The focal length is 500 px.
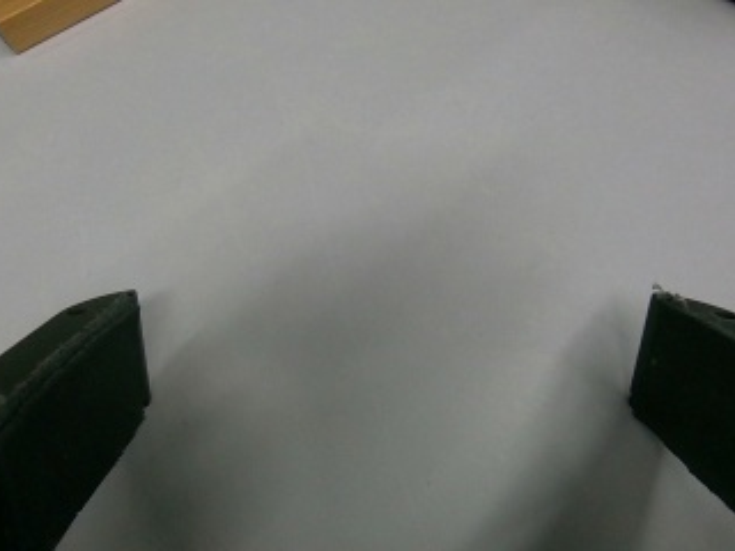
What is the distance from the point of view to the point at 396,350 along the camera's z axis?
0.108 metres

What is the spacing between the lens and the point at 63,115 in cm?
13.0

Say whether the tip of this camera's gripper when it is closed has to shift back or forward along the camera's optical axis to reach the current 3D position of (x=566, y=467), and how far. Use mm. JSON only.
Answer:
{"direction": "back", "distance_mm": 27}

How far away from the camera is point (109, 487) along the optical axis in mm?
80

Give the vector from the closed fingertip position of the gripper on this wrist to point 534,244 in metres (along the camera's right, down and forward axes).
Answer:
(0.035, -0.015, 0.007)

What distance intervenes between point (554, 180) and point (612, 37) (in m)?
0.060

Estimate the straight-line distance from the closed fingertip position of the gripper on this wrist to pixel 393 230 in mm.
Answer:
19

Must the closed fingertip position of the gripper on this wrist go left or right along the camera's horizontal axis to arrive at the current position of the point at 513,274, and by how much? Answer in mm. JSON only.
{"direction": "right", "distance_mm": 29}

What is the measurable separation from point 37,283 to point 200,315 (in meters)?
0.034

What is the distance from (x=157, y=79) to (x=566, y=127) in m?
0.114

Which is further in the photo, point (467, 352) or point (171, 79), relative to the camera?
point (171, 79)

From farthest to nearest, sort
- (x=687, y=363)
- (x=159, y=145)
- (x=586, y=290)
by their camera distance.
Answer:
(x=159, y=145)
(x=586, y=290)
(x=687, y=363)

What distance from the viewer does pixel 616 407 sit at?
3.63 inches

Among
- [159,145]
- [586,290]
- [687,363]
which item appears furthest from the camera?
[159,145]

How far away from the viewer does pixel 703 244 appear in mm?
108

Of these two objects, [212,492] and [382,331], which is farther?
[382,331]

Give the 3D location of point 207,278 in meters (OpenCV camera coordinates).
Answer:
(-0.033, 0.001, 0.101)

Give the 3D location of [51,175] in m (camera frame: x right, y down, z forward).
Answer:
(-0.071, -0.022, 0.108)

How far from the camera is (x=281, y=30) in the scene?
5.85 inches

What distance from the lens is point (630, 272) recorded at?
0.342ft

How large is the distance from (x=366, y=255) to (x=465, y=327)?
0.090 ft

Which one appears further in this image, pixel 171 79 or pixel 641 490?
pixel 171 79

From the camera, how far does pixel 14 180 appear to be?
4.23 inches

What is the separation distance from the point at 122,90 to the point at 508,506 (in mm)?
139

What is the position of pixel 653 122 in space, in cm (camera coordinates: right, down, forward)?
(7.7, -4.1, 13.7)

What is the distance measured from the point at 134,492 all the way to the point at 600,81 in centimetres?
15.5

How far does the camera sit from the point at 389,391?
10.4cm
